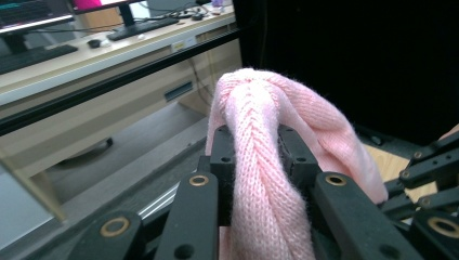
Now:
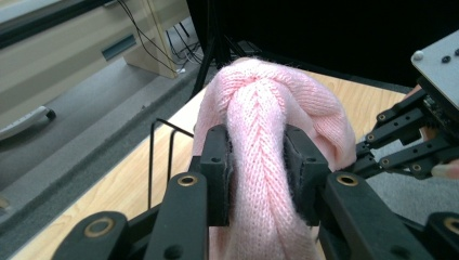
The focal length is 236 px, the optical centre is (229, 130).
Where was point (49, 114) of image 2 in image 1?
[108, 141]
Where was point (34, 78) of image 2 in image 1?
[110, 112]
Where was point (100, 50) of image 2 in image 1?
[163, 92]
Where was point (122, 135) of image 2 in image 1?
[169, 169]
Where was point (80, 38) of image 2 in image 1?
[150, 82]
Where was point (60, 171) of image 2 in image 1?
[111, 194]
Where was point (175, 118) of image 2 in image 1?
hidden
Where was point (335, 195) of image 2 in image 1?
on the gripper
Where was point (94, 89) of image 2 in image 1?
[148, 122]
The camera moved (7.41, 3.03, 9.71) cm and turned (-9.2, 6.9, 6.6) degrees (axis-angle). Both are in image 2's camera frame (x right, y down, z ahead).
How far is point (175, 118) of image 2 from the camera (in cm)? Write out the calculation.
Match in image 1: hidden, so can't triangulate
Depth ≈ 48.0 cm
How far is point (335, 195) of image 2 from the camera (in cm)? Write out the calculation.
Match in image 1: it moves with the camera, so can't triangulate
Depth ≈ 6.5 cm
